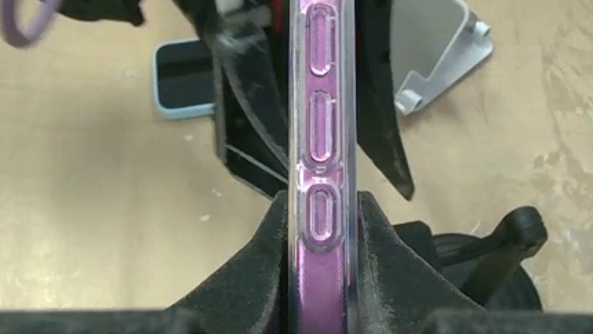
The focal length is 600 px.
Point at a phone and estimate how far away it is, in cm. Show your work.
Position in the image: (324, 224)
Edge pixels: (291, 118), (355, 118)
Size in pixels = 355 − 291 = 64 px
Physical size ≈ 1.0 cm
Depth = focal length × physical size / size in pixels = 600 × 1.0 / 64 = 9.4 cm
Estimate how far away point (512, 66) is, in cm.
52.6
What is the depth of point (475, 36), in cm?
52.6
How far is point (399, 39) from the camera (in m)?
0.47
